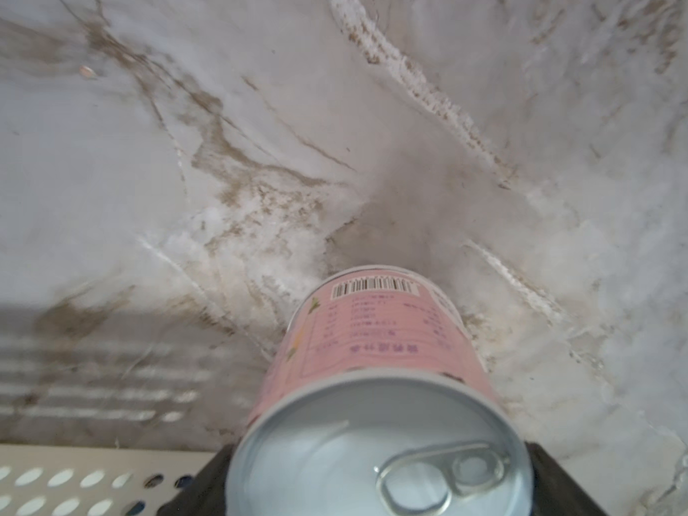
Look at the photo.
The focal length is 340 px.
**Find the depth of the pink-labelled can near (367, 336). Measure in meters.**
0.085

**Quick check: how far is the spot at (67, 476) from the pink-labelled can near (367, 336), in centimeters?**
19.1

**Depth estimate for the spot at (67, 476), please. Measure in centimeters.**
18.2

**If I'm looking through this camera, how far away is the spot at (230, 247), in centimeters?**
17.2

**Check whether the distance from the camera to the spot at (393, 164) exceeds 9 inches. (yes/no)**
no

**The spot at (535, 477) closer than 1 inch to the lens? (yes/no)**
no

